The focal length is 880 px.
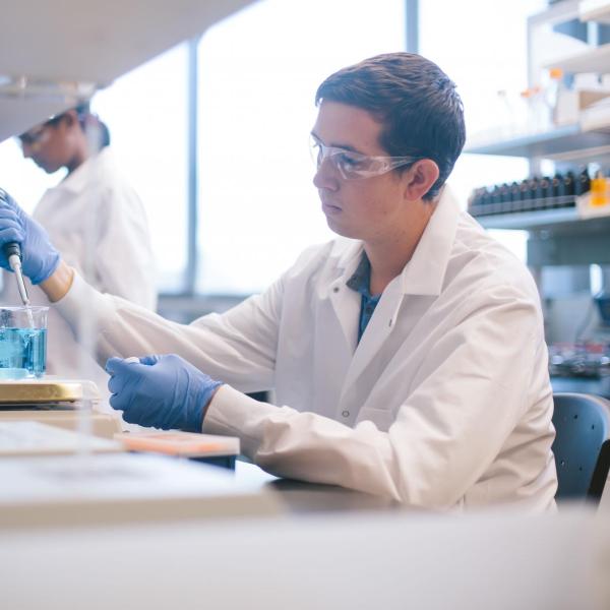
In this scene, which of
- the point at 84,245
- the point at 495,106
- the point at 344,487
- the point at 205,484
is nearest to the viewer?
the point at 205,484

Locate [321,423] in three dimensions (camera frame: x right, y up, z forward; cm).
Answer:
(2, -17, 129)

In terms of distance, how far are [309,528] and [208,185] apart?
5.32 m

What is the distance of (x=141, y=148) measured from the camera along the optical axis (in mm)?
5387

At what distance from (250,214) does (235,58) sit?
997mm

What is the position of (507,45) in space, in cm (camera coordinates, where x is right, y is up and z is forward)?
(143, 183, 622)

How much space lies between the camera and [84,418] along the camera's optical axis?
3.66 feet

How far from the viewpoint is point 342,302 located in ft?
6.25

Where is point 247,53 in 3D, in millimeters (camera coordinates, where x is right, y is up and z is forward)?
(-368, 1610, 5641)

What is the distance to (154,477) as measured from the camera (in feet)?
2.10

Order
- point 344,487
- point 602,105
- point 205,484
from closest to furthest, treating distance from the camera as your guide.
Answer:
point 205,484 < point 344,487 < point 602,105

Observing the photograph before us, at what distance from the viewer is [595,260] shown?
4.59 metres

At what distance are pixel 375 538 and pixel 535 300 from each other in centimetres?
121

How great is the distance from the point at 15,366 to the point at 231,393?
0.42 meters

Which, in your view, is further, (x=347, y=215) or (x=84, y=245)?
(x=84, y=245)

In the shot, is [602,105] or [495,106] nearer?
[602,105]

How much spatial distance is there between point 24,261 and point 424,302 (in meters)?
0.83

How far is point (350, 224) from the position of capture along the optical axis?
1.80m

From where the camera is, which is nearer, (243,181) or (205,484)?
(205,484)

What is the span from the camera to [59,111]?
4.13ft

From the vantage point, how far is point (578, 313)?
466 cm

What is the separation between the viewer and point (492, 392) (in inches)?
54.0

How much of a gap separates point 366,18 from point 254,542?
604 cm
